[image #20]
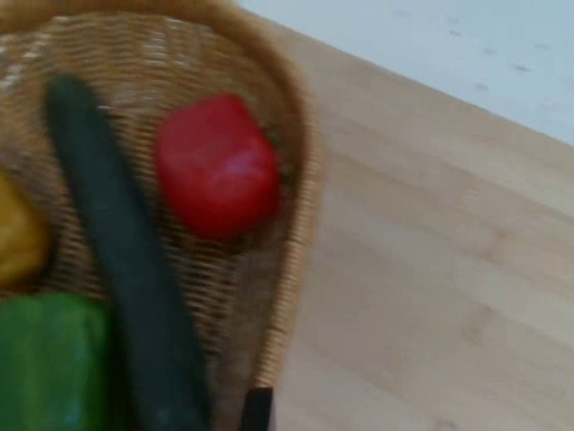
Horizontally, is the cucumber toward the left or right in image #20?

Left.

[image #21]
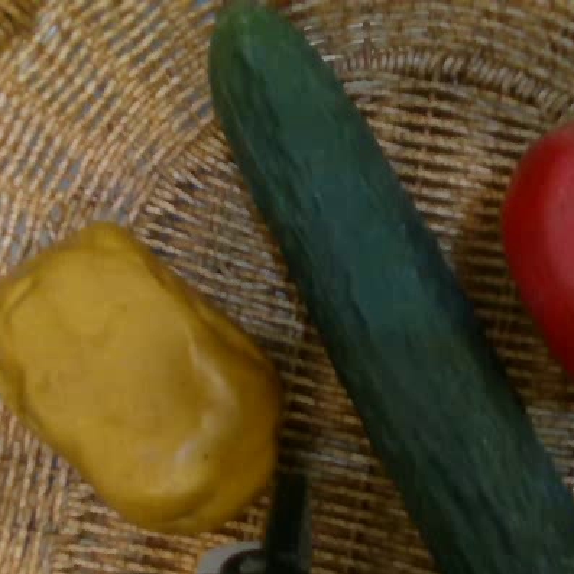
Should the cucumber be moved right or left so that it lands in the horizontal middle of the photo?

Left.

